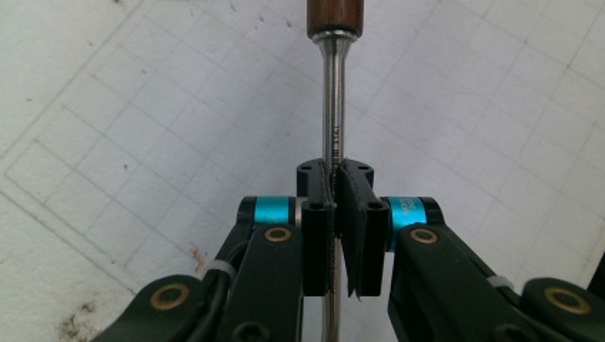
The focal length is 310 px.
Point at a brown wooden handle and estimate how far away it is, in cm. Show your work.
Pixel: (333, 14)
Opposite edges: (307, 19), (361, 19)
Apparent size = 361 − 307 = 54 px
Physical size ≈ 1.5 cm
Distance from the camera = focal length × physical size / apparent size = 310 × 1.5 / 54 = 8.6 cm
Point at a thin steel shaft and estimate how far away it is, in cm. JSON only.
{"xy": [334, 40], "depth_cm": 8.7}
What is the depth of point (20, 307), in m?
0.13
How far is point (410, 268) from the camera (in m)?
0.07
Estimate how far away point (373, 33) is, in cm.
15.6
